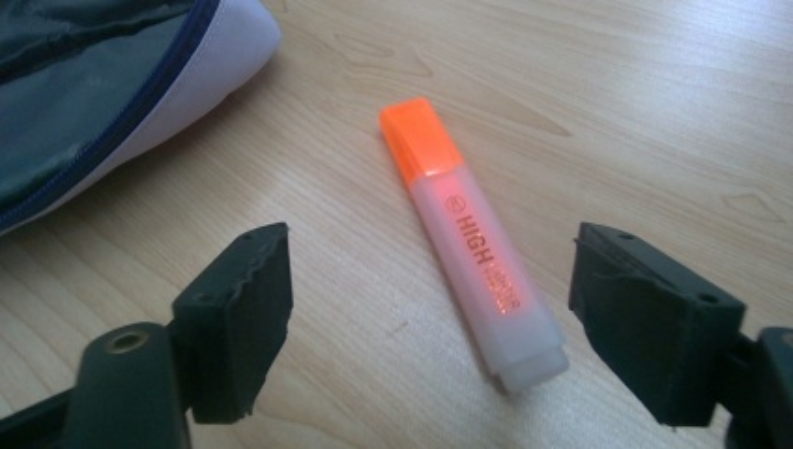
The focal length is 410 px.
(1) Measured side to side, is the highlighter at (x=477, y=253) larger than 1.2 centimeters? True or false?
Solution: True
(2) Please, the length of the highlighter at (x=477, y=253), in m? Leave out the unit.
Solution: 0.120
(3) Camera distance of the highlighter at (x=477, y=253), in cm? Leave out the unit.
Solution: 13.8
